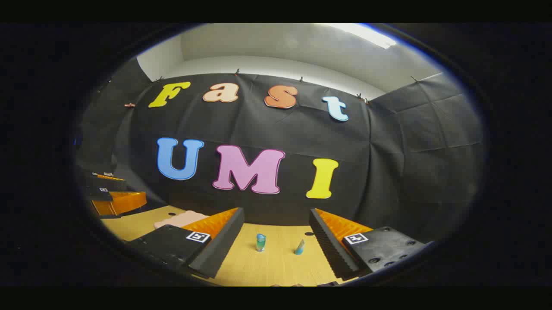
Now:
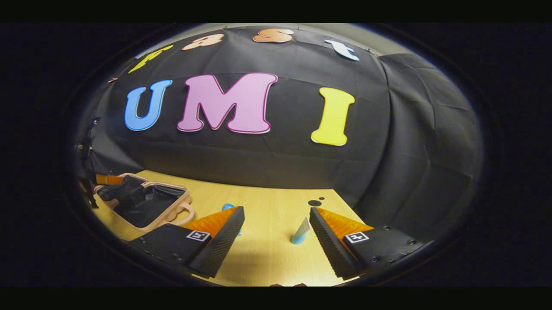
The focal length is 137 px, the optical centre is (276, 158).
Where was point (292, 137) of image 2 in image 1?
[293, 194]
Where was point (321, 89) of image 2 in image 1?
[314, 161]
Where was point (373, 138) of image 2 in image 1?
[353, 188]
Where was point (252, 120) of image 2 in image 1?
[268, 186]
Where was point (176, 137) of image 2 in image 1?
[209, 190]
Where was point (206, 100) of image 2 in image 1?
[236, 169]
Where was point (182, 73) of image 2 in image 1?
[212, 136]
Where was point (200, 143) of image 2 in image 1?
[229, 197]
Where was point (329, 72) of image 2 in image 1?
[322, 142]
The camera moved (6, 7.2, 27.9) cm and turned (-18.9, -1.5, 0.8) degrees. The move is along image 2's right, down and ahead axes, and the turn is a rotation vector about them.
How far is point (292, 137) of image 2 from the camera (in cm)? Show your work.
Match in image 1: (293, 194)
Lens distortion: too large to triangulate
Estimated depth ≈ 52.5 cm
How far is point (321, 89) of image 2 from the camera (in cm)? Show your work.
Match in image 1: (314, 161)
Lens distortion: too large to triangulate
Estimated depth ≈ 47.7 cm
